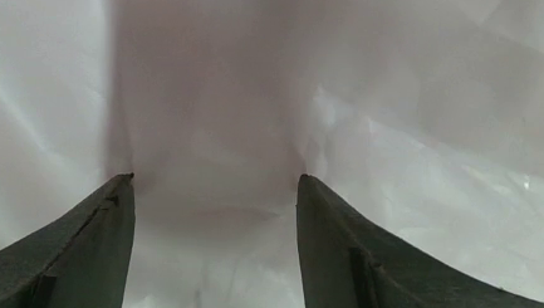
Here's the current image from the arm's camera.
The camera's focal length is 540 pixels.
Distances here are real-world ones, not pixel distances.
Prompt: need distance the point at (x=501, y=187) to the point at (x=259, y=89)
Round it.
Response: 0.08 m

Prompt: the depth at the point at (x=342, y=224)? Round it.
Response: 0.11 m

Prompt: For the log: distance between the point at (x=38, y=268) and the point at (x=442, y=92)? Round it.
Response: 0.11 m

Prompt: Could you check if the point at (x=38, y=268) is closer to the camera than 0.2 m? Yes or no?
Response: yes

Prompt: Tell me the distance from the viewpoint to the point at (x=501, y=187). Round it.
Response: 0.16 m

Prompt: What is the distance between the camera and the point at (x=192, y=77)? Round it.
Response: 0.14 m

